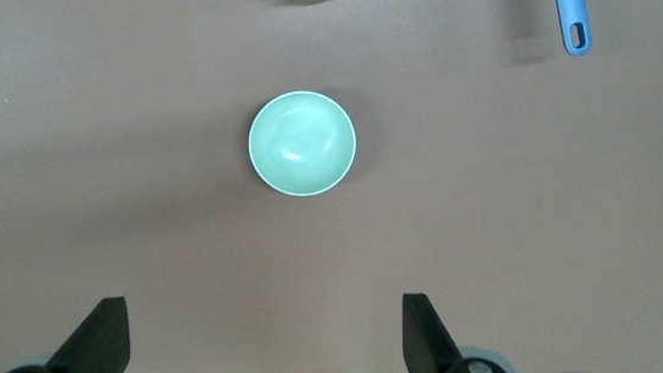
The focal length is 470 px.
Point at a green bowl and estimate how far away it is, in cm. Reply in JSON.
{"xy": [302, 143], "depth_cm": 63.4}
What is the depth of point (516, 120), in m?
0.63
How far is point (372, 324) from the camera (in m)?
0.67
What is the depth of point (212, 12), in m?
0.60
